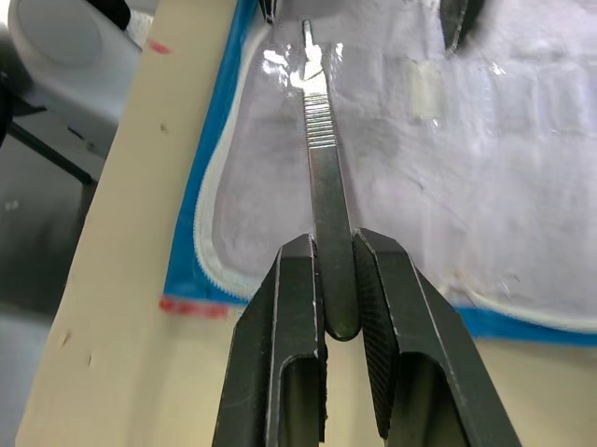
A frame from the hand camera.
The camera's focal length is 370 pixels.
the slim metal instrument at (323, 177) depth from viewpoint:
4.5 in.
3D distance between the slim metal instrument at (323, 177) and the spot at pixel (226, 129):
1.6 in.
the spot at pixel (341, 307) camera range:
3.3 in.
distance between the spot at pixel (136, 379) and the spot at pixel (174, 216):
2.0 in.
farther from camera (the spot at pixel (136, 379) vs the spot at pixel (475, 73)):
The spot at pixel (475, 73).
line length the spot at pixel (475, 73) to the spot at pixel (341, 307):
4.7 in.
